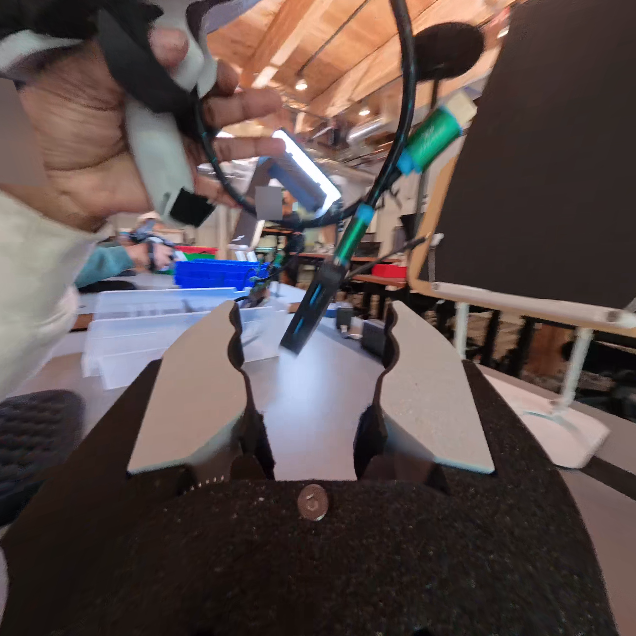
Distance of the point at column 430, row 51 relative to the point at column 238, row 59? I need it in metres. 3.795 m
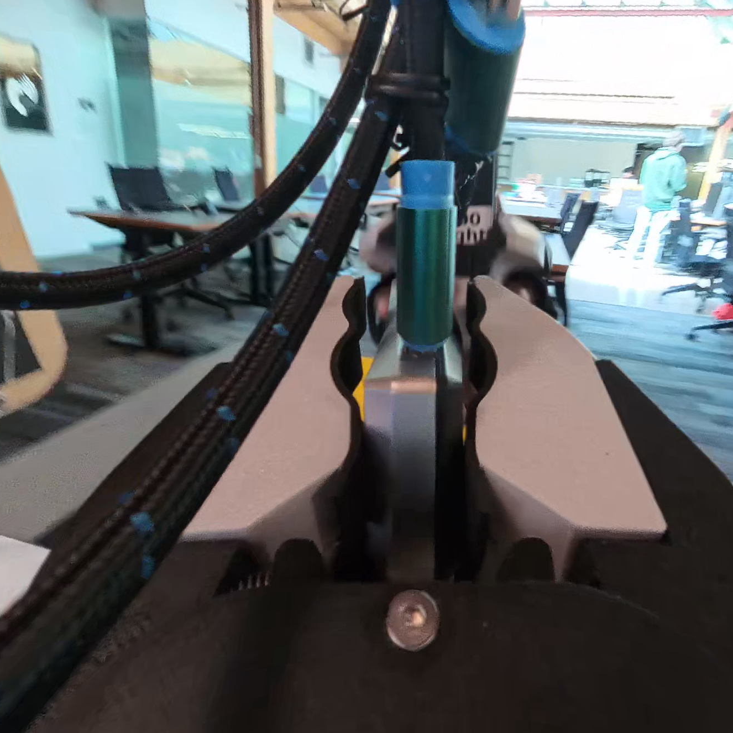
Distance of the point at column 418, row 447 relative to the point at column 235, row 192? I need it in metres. 4.607 m
